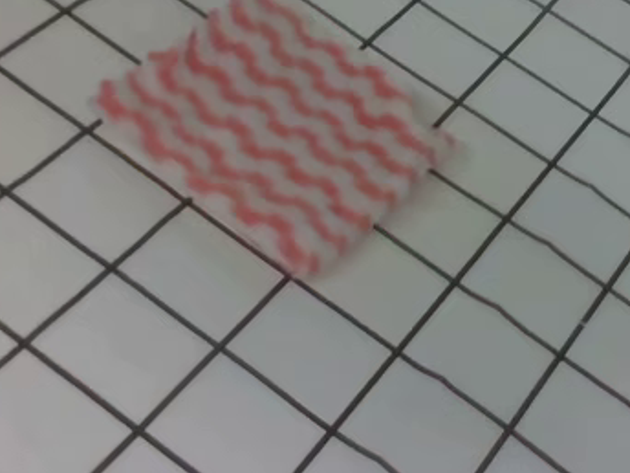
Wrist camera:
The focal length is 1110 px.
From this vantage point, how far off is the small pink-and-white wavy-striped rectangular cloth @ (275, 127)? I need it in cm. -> 41.9
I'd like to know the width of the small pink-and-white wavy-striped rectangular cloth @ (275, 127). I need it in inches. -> 4.2
